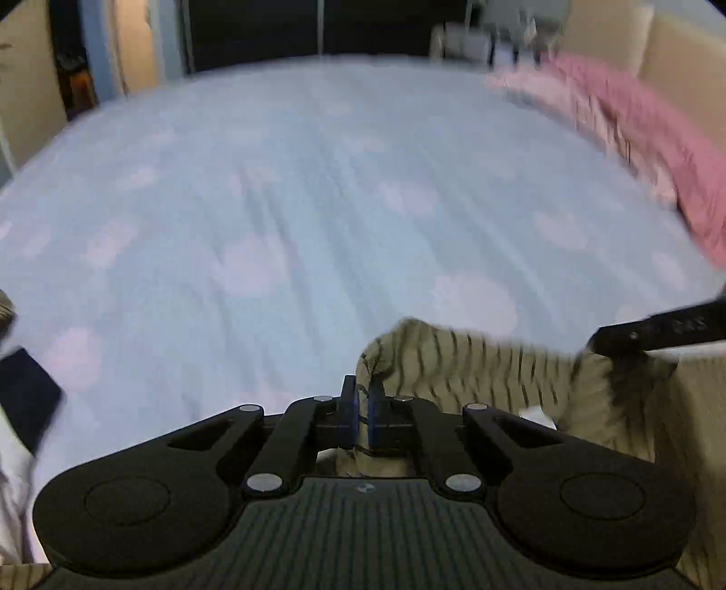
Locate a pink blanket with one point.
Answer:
(635,128)

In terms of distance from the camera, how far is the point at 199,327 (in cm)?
23.0

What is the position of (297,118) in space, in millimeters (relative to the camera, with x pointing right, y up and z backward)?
(-121, 311, -514)

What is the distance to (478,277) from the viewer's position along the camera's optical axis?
0.29 metres

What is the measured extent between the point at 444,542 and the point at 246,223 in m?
0.32

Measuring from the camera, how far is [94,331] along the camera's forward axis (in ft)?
0.71

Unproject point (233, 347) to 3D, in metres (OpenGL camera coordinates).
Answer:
(-0.094, -0.034, -0.222)

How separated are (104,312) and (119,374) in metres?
0.07

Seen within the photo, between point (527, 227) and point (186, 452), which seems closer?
point (186, 452)

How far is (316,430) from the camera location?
9.1cm

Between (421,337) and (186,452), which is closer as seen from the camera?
(186,452)

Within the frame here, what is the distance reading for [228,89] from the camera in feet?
2.21

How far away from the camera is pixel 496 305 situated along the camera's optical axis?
26.6 cm

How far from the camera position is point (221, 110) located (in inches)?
21.89

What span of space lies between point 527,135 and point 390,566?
0.71 m

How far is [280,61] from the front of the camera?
1516 millimetres

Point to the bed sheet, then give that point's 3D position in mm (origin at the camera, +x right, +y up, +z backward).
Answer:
[318, 204], at (-52, 99, -341)

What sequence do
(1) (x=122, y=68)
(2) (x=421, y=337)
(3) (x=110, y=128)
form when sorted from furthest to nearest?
(1) (x=122, y=68) > (3) (x=110, y=128) > (2) (x=421, y=337)

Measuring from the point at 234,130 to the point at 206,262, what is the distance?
0.33 m
